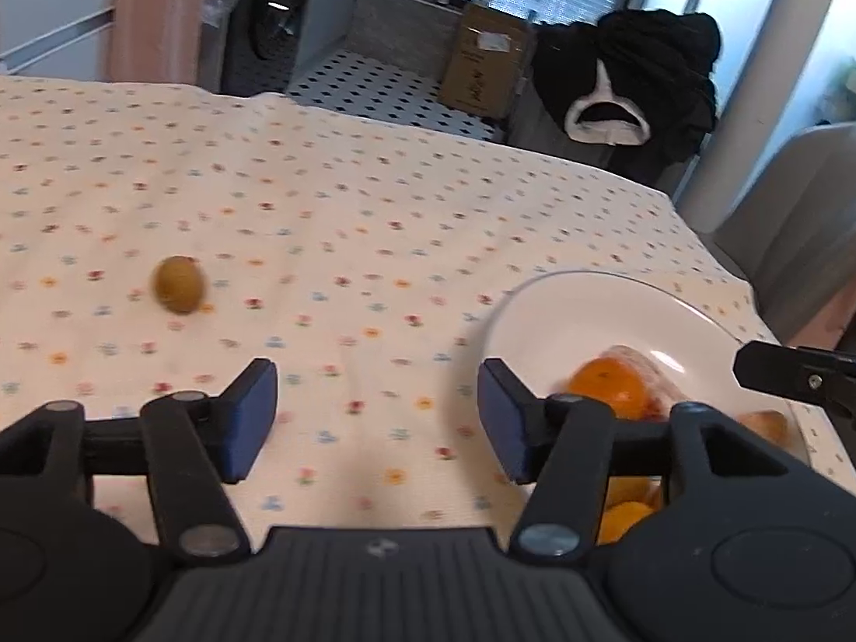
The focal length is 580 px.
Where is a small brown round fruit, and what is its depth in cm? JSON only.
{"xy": [176, 280], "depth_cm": 26.4}
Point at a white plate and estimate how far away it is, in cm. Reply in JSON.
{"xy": [560, 319], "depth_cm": 30.4}
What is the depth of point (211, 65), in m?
1.529
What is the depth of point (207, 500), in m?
0.068
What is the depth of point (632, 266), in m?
0.414
